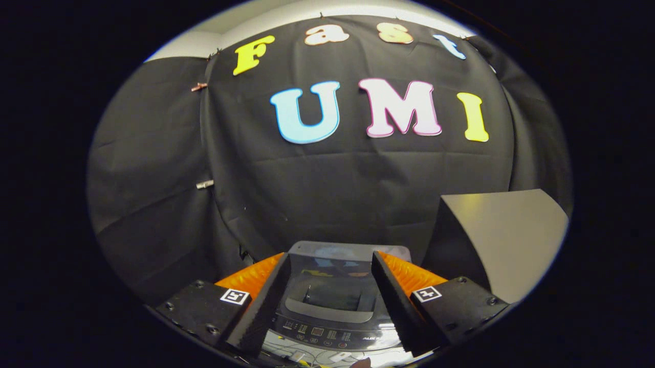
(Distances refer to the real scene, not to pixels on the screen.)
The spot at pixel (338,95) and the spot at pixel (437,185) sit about 25.3in from each other.
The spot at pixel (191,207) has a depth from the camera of 27.6in.
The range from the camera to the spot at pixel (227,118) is 27.8in.
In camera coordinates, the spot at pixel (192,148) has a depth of 26.9in.
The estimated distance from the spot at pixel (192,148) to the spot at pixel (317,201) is 32.1in.
